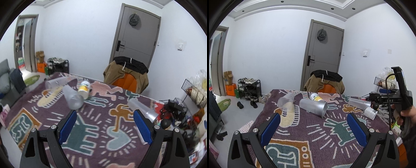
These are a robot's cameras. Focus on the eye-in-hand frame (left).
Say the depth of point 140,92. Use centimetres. 102.0
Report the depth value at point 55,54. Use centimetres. 175.4
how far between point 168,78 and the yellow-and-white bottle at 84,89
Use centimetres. 105.7
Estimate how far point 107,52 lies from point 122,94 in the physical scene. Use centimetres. 133.6
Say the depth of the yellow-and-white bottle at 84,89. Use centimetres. 42.0
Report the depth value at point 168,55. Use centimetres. 84.0
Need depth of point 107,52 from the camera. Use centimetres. 157.8
